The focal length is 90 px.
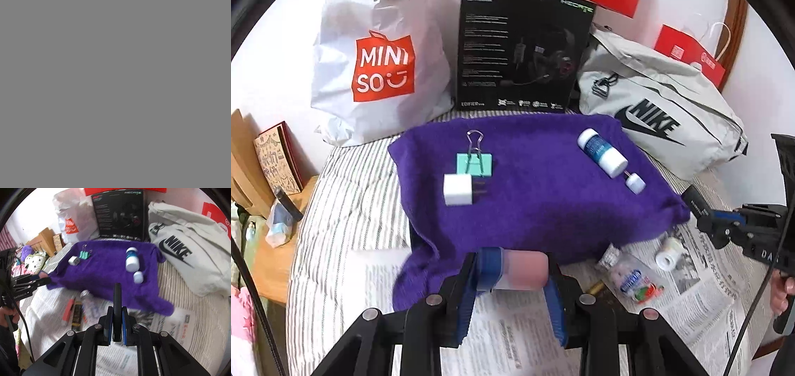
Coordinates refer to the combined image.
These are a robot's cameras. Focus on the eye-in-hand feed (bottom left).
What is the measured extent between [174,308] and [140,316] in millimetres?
87

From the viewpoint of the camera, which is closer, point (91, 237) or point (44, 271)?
point (44, 271)

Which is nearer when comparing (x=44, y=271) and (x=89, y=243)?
(x=44, y=271)

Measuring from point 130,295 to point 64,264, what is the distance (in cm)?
27.9

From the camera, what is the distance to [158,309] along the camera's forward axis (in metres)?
0.174

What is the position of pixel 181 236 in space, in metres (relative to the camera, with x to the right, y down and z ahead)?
(0.178, -0.139, 0.169)

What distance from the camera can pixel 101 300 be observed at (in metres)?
0.219

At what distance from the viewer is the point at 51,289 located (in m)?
0.260

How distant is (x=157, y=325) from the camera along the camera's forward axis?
0.554 feet

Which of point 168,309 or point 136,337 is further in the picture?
point 168,309

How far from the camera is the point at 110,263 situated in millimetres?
280

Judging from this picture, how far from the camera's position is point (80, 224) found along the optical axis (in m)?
0.287

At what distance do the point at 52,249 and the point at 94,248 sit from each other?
71.5 cm

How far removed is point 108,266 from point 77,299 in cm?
13.7

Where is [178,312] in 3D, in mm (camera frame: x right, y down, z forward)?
(147, 63, 169)

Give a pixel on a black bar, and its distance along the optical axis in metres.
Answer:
(117, 303), 0.109 metres

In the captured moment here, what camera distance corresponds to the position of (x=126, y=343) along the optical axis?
0.209 ft

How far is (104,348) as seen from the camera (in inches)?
6.13
